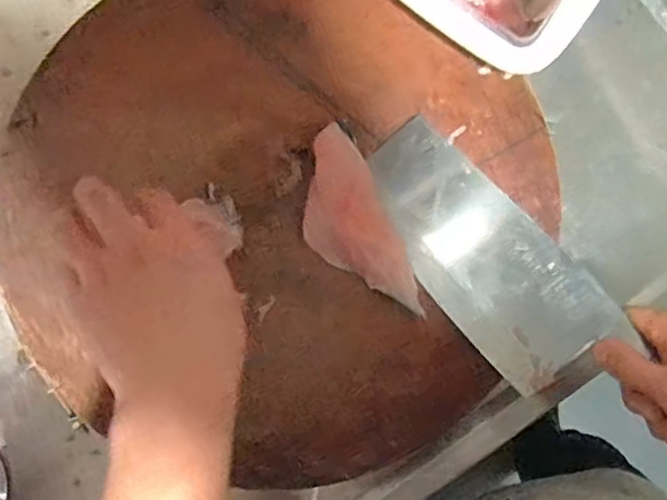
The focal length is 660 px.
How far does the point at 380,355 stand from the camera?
0.474m

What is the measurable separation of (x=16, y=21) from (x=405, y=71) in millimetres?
377

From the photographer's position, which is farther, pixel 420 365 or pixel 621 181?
pixel 621 181

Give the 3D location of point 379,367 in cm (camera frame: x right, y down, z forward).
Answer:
(3.3, 8.4, 47.2)

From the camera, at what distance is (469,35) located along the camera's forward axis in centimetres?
49.1

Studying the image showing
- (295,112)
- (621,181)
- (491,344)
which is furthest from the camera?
(621,181)

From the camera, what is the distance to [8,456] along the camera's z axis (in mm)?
800

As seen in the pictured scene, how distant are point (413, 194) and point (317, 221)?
76 millimetres

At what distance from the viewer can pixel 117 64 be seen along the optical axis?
0.520m

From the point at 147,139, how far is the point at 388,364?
249mm

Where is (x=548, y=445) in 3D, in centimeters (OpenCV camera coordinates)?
(30.0, 27.3, 90.8)

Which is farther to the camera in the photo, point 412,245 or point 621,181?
point 621,181

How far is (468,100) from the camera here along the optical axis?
0.512 m

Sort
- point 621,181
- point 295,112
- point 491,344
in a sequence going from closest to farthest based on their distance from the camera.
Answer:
point 491,344 → point 295,112 → point 621,181

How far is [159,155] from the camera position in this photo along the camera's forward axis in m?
0.507

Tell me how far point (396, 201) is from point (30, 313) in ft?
0.909

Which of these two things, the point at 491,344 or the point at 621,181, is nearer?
the point at 491,344

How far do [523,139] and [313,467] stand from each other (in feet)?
0.948

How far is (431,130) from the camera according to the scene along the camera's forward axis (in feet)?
1.653

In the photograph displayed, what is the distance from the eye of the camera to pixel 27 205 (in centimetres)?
49.7

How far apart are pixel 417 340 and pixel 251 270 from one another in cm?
13.1

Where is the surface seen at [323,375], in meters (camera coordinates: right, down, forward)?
(-0.007, 0.089, 0.472)

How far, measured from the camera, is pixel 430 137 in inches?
19.64
